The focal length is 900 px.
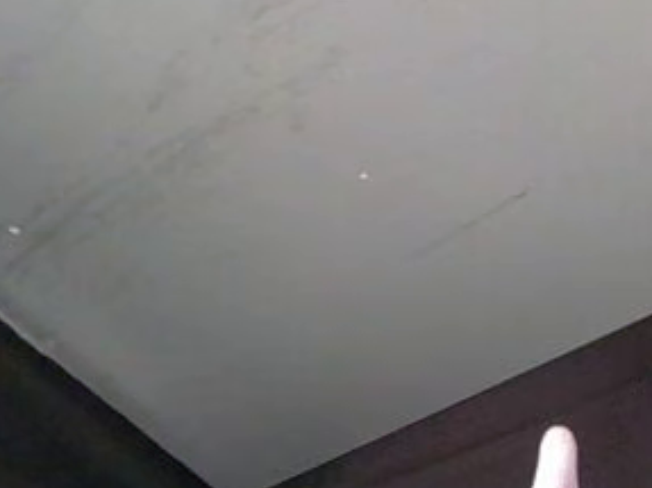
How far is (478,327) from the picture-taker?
2.813 ft

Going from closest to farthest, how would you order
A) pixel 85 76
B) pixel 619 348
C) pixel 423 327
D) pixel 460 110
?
pixel 619 348, pixel 460 110, pixel 85 76, pixel 423 327

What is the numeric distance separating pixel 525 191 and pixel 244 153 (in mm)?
248

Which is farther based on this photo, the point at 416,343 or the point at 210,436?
the point at 210,436

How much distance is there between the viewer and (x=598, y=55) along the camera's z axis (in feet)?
2.221

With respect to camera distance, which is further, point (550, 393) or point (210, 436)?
point (210, 436)

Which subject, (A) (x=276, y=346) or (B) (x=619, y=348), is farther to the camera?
(A) (x=276, y=346)

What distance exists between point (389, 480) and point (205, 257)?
43.5cm

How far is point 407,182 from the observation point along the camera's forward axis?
78.0 cm

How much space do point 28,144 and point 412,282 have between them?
367 mm

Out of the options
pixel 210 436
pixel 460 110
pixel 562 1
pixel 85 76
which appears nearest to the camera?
pixel 562 1

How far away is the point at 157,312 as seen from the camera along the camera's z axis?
3.060 ft

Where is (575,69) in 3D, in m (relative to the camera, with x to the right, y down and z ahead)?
(0.198, -0.139, 0.687)

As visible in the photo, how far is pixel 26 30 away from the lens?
2.556ft

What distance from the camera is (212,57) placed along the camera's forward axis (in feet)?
2.476

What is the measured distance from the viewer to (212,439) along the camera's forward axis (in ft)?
3.369

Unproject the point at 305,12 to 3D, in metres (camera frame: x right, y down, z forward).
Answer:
(-0.014, -0.183, 0.714)

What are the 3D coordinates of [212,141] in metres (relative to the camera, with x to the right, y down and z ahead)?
(-0.096, -0.089, 0.801)

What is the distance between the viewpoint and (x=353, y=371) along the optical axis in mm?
923

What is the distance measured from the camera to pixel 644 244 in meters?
0.764

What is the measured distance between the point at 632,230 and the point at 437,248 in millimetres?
176

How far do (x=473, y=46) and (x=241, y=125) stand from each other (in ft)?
0.701

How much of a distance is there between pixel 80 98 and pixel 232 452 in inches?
17.28
